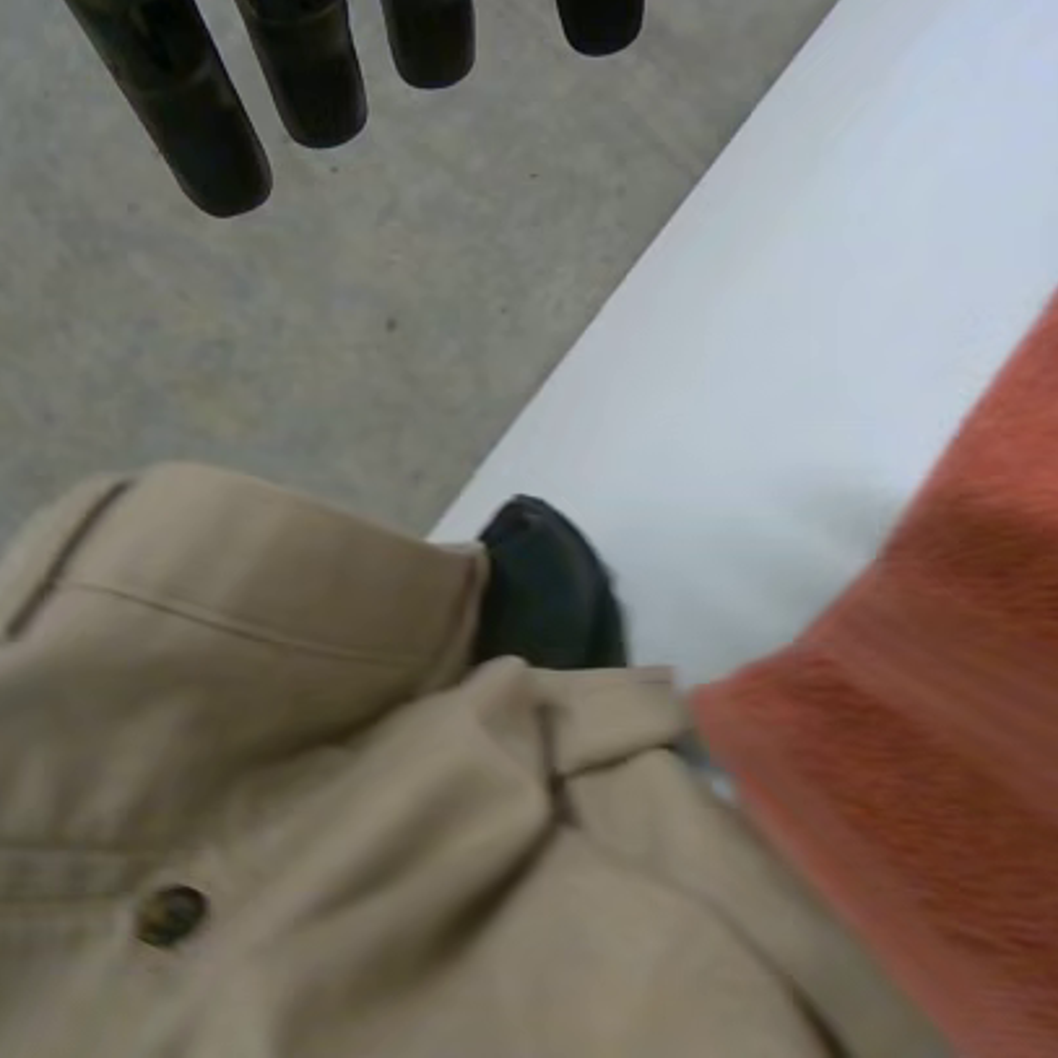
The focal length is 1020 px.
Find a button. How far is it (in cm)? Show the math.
Position in the image: (178, 908)
Endpoints: (136, 917), (204, 917)
Size in the image = 204 - 136 = 68 px
Actual size ~ 1.6 cm
Distance = focal length * actual size / size in the image = 1020 * 1.6 / 68 = 24.0 cm
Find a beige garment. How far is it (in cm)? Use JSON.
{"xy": [191, 796], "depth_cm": 25.4}
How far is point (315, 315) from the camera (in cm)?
61.6
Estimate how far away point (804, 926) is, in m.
0.200
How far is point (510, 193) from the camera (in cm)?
64.2
